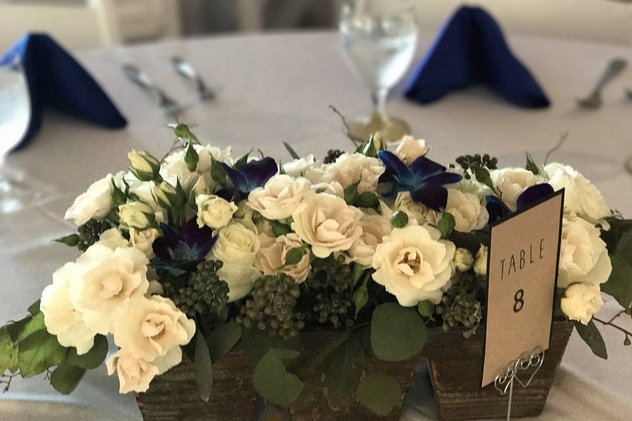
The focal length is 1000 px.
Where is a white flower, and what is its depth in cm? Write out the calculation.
Location: (106, 283)
Edge pixels: (83, 321), (133, 247)
Size in the image = sqrt((133 - 83)**2 + (321 - 247)**2) = 89 px
Physical size ~ 6.7 cm
Depth = focal length * physical size / size in the image = 1000 * 6.7 / 89 = 75.3 cm
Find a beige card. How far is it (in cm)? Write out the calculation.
Location: (521, 285)
Edge pixels: (492, 382), (542, 202)
Size in the image = sqrt((542 - 492)**2 + (382 - 202)**2) = 187 px
Physical size ~ 14.6 cm
Depth = focal length * physical size / size in the image = 1000 * 14.6 / 187 = 78.1 cm
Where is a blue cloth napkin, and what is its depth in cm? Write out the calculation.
Location: (474, 62)
Edge pixels: (426, 53), (545, 94)
Size in the image = sqrt((545 - 426)**2 + (94 - 53)**2) = 126 px
Physical size ~ 16.9 cm
Depth = focal length * physical size / size in the image = 1000 * 16.9 / 126 = 134.1 cm
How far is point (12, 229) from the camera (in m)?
1.090
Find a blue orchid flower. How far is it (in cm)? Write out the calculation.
Location: (417, 179)
Edge pixels: (377, 154), (447, 190)
Size in the image = sqrt((447 - 377)**2 + (190 - 154)**2) = 79 px
Physical size ~ 6.3 cm
Depth = focal length * physical size / size in the image = 1000 * 6.3 / 79 = 79.7 cm
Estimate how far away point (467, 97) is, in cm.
135.3
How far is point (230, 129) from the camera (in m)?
1.268
